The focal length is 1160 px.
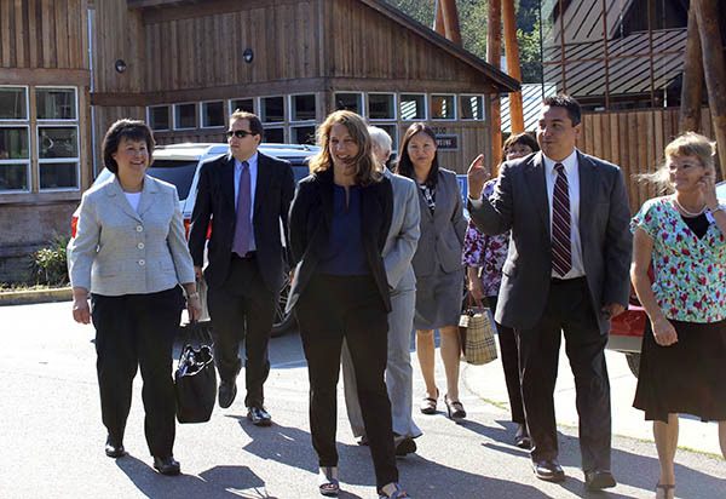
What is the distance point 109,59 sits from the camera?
23266 mm

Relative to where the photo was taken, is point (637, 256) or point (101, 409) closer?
point (637, 256)

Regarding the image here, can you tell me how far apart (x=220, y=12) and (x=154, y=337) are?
16.6 m

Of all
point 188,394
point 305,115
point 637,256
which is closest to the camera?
point 637,256

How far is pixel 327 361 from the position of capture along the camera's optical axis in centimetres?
605

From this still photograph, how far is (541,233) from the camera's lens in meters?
6.17

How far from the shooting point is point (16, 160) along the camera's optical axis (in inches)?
815

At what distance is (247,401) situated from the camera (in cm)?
795

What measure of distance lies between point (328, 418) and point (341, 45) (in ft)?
52.3

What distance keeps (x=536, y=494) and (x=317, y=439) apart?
1192mm

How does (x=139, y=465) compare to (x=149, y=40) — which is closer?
(x=139, y=465)

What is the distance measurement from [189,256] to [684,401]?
3.01 meters

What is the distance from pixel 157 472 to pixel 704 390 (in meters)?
3.04

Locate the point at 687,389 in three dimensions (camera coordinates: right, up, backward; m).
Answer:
(1.59, -0.68, -5.67)

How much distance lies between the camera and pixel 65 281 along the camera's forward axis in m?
17.3

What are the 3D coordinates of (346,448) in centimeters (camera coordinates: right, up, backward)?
(-10, -123, -719)

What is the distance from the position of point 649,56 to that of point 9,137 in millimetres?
11903

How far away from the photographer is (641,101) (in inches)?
934

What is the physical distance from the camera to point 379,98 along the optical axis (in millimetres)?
22281

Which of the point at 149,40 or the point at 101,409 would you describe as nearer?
the point at 101,409

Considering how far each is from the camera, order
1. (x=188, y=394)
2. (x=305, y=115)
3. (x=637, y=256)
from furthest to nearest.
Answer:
(x=305, y=115), (x=188, y=394), (x=637, y=256)

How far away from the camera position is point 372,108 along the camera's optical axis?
2220 cm

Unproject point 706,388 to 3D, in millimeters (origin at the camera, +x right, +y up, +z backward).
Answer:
(1669, -674, -5648)
